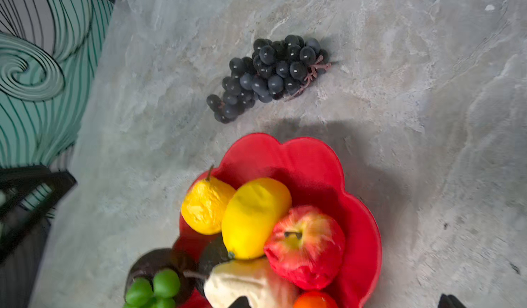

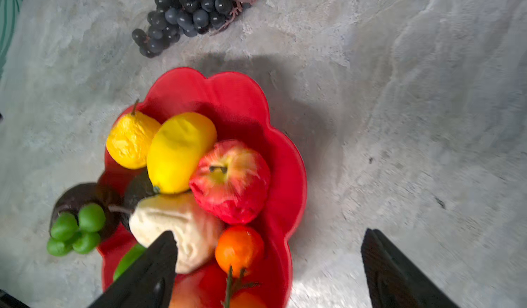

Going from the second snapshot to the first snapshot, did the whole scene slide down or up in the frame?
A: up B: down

B

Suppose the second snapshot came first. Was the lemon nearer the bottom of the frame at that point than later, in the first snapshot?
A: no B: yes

A

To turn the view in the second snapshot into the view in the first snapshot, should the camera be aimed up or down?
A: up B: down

A

